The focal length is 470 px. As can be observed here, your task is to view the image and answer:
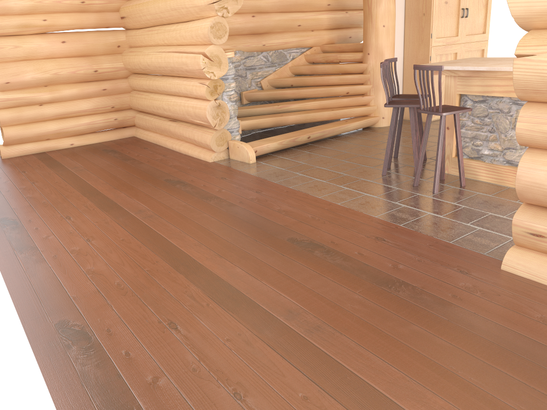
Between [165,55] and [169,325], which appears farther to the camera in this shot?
[165,55]

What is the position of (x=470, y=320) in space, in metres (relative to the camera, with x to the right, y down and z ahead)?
(1.20, 0.70, 2.88)

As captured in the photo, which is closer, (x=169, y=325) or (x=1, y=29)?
(x=169, y=325)

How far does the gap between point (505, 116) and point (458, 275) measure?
2424 mm

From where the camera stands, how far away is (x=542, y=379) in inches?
93.3

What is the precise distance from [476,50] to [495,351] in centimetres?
802

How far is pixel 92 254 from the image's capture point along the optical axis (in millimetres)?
4150

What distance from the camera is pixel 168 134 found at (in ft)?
26.6

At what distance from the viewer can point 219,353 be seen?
2.74 meters

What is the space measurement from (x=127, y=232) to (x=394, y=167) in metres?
3.39

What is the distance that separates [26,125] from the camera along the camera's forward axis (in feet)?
26.9

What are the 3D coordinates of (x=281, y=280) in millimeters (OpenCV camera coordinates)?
(57, 557, 3492)

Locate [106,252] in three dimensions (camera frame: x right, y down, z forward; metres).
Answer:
(-1.47, 0.42, 4.17)

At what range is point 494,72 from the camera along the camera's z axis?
4875mm

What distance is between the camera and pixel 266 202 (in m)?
5.13

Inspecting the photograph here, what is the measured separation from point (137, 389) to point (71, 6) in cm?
760

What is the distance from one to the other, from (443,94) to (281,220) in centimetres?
571

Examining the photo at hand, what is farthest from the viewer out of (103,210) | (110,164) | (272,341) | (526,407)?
(110,164)

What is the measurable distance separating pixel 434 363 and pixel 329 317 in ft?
2.28

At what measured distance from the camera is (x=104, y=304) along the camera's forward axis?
11.0 ft

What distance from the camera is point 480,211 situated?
4.51 m

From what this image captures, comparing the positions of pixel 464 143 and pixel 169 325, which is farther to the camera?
pixel 464 143

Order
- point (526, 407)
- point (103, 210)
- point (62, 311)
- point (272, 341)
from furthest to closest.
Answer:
point (103, 210), point (62, 311), point (272, 341), point (526, 407)
